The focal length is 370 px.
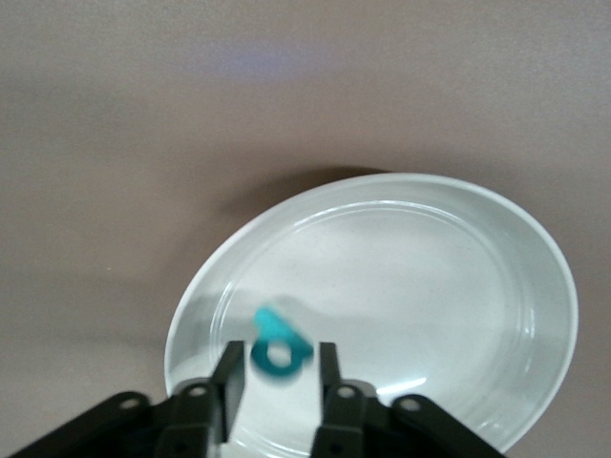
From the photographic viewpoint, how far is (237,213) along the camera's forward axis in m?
0.167

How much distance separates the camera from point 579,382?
8.82 inches

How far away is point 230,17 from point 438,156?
0.103m

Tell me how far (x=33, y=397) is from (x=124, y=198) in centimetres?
12.8

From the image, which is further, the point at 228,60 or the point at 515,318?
the point at 515,318

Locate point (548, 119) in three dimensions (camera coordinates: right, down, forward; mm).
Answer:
(107, -50, 163)

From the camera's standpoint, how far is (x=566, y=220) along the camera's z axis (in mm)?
183

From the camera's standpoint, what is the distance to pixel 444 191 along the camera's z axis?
155 mm

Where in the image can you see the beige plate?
(458, 286)

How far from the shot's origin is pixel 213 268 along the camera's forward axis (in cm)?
15.2

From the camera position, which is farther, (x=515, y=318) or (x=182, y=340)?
(x=515, y=318)

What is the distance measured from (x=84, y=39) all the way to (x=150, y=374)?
0.161 meters

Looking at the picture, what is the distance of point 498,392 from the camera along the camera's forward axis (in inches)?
8.04

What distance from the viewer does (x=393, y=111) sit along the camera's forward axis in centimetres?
15.7

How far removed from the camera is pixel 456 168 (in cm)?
16.8

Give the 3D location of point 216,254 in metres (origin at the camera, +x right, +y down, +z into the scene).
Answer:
(-0.036, 0.009, 0.147)

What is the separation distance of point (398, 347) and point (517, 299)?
6.5 cm

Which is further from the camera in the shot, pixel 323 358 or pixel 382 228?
pixel 382 228
